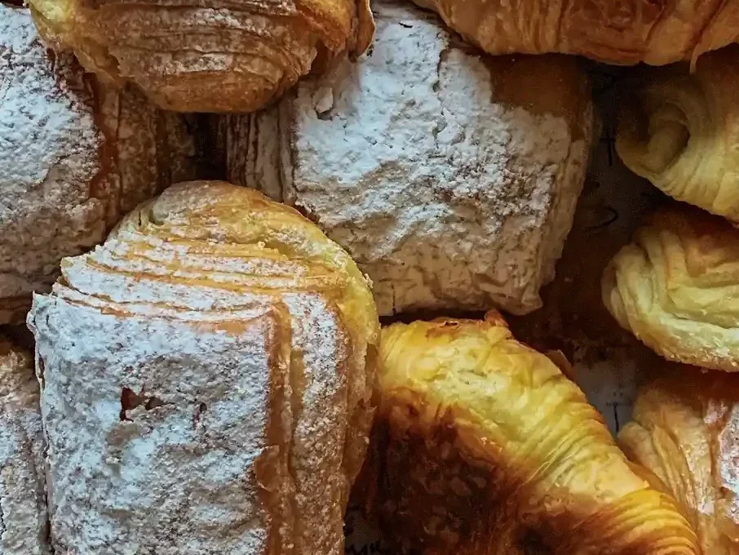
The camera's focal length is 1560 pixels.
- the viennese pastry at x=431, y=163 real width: 0.090 meters
